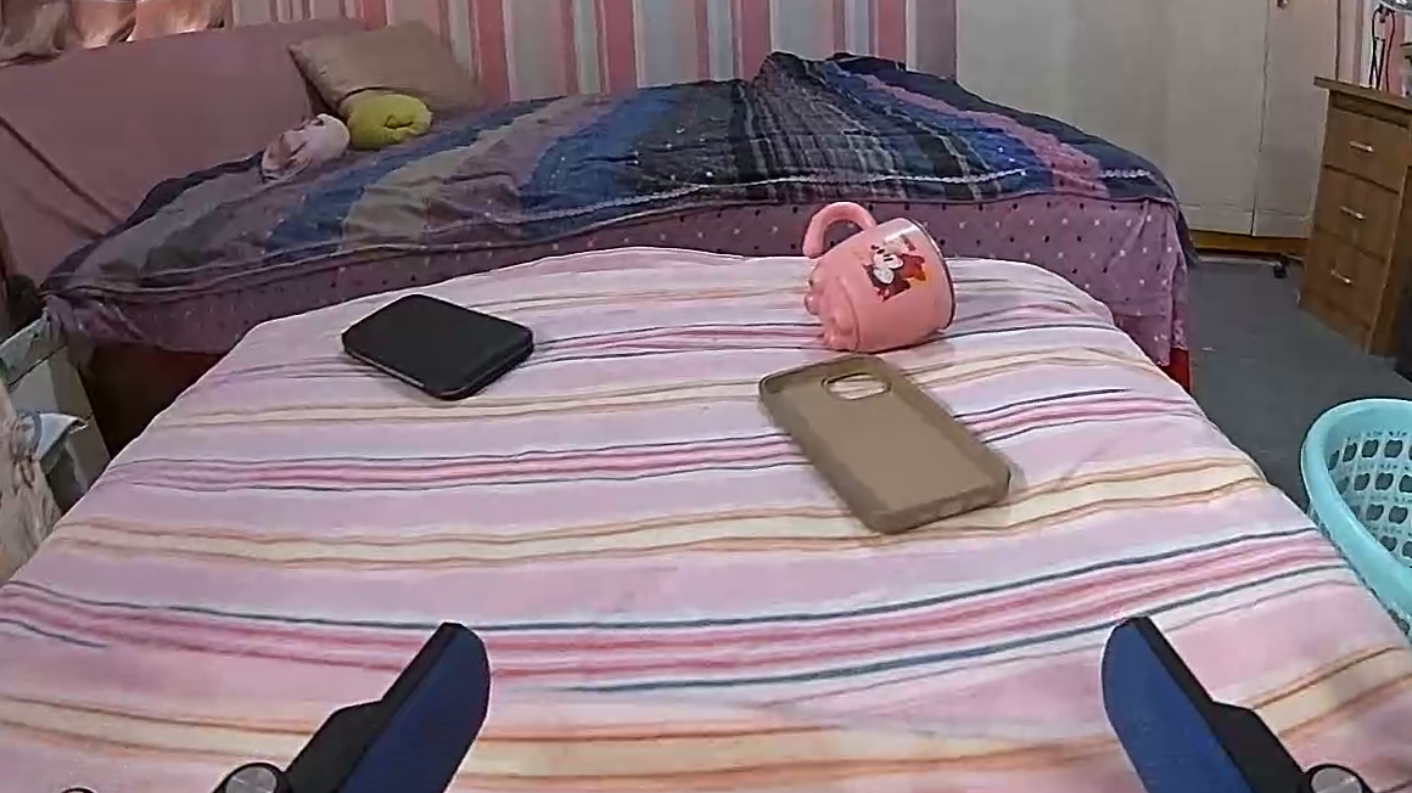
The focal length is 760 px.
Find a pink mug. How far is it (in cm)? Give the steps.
Pixel: (880, 292)
Opposite edges: (807, 280), (948, 273)
Apparent size = sqrt((948 - 807)^2 + (280 - 273)^2) = 141 px
Actual size: about 8.5 cm
Distance from the camera = focal length * actual size / apparent size = 760 * 8.5 / 141 = 45.8 cm
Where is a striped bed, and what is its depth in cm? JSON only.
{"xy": [671, 681], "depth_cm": 24.4}
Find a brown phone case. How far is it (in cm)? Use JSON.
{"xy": [884, 444], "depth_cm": 36.9}
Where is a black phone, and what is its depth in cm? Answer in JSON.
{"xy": [436, 343], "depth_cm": 46.6}
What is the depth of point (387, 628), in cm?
26.0
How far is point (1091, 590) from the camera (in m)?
0.27
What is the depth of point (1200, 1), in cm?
200.8
